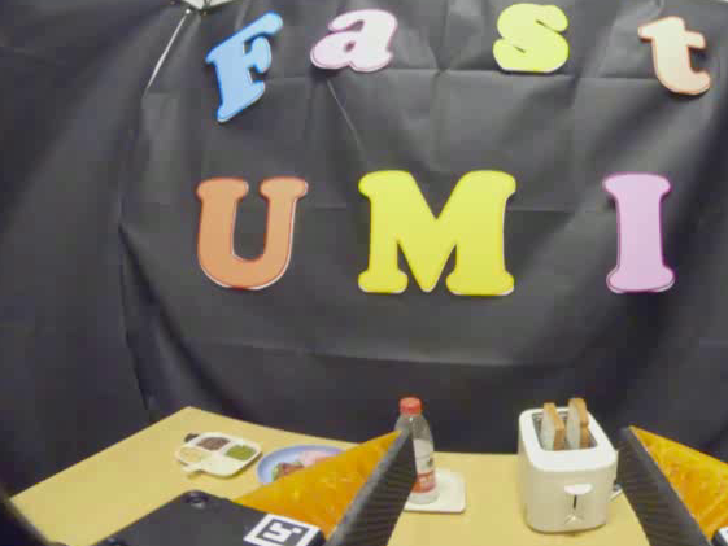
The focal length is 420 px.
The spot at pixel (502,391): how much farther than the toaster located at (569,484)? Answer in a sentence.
The spot at pixel (502,391) is 42.6cm farther back.
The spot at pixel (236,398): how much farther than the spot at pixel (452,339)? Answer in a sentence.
The spot at pixel (236,398) is 15.1cm farther back.
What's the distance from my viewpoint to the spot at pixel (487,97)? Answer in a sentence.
It's 86.1cm away.
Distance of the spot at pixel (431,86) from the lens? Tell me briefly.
Maybe 90.1cm.
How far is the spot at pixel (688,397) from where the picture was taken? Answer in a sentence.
The camera is 70.2cm from the spot at pixel (688,397).
